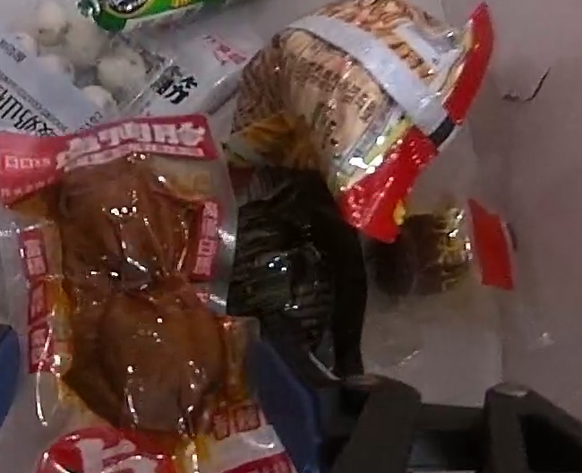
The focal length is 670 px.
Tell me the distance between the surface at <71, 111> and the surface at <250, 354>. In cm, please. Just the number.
11.0

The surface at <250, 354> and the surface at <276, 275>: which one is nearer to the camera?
surface at <250, 354>

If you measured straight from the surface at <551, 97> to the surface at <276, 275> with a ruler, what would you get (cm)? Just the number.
9.8

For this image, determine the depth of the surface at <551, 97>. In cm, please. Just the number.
18.9

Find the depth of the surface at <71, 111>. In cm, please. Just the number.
19.8

